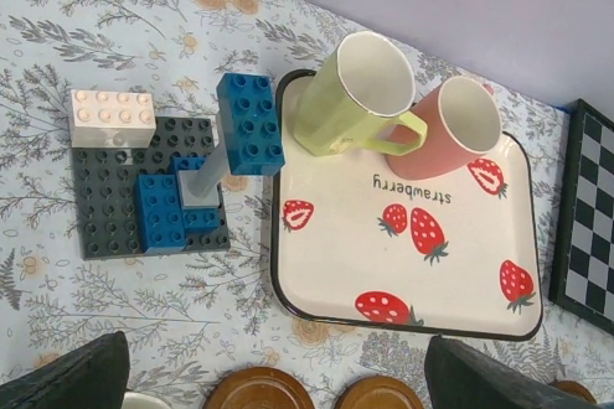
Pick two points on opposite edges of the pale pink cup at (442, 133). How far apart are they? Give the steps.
True size ≈ 12.0 cm
Edge pixels: (395, 172), (490, 96)
Size in pixels = sqrt((490 - 395)^2 + (172 - 96)^2) = 122 px
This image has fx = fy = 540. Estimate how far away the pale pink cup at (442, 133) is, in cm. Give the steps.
Depth = focal length * true size / size in pixels = 540 * 12.0 / 122 = 53.1 cm
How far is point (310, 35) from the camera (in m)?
0.593
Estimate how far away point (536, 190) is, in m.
0.702
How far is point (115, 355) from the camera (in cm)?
13.8
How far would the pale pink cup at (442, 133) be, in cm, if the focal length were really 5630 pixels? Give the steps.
Depth = focal length * true size / size in pixels = 5630 * 12.0 / 122 = 553.8 cm
